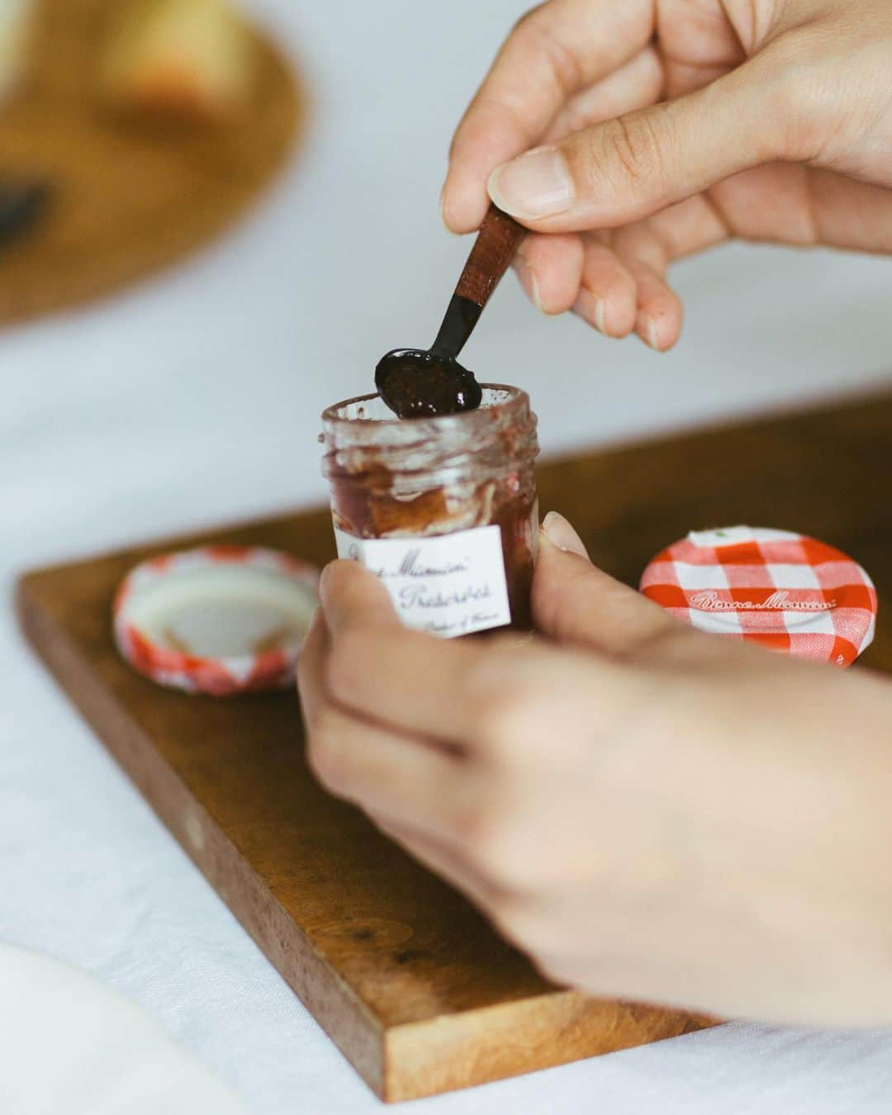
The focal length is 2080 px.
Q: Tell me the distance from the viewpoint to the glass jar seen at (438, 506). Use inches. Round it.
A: It's roughly 15in from the lens.
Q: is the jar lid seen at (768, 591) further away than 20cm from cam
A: yes
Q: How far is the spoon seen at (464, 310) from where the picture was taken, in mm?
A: Around 425mm.
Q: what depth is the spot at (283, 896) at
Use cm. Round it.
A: 39cm.
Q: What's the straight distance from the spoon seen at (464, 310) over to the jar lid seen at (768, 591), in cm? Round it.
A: Estimated: 9cm.
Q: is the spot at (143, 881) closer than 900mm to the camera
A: yes
